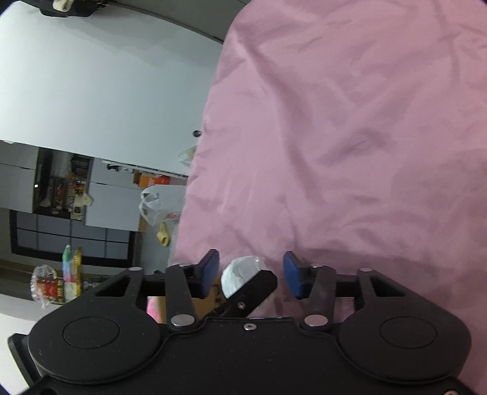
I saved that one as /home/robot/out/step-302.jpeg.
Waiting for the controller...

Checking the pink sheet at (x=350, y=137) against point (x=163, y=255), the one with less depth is the pink sheet at (x=350, y=137).
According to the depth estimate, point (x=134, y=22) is 0.880 meters from the camera.
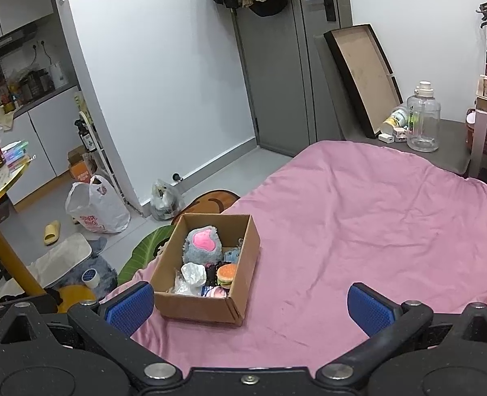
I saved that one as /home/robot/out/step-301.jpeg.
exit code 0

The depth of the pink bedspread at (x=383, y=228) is 0.587 meters.
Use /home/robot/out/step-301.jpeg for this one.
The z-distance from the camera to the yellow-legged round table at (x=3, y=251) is 0.842 meters.
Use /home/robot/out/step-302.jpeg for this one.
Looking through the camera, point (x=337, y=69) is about 0.172 meters away.
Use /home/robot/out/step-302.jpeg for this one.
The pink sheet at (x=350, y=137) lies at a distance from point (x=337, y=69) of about 0.071 meters.
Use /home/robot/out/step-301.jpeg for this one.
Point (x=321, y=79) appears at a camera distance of 1.414 meters.
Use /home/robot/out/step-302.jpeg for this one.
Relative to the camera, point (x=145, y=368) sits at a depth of 0.036 meters.
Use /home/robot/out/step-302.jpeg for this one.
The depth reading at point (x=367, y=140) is 0.149 meters.
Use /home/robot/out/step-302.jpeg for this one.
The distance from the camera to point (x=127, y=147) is 1.094 meters.
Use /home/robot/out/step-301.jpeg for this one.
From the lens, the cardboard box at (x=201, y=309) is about 0.465 meters away.
